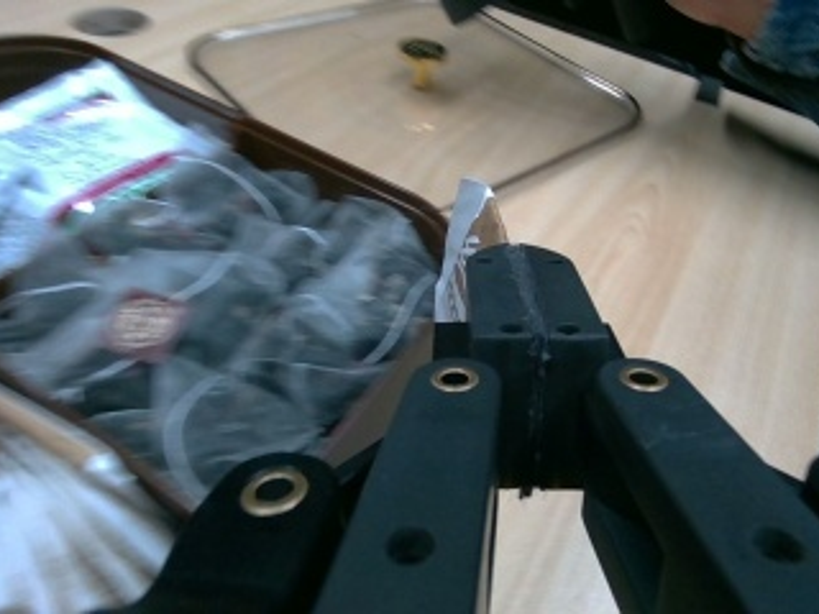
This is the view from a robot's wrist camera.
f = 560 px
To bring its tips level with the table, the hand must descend 121mm.
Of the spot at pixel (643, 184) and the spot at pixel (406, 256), the spot at pixel (406, 256) is higher.
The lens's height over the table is 198mm.
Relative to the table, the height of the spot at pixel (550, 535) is 0mm.
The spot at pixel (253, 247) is 58mm above the table.
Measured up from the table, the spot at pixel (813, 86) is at 60mm.
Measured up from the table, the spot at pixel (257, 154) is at 53mm.
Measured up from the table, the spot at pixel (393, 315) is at 54mm.
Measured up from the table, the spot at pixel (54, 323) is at 58mm.
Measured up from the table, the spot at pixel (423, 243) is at 54mm.
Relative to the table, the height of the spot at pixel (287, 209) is 47mm.
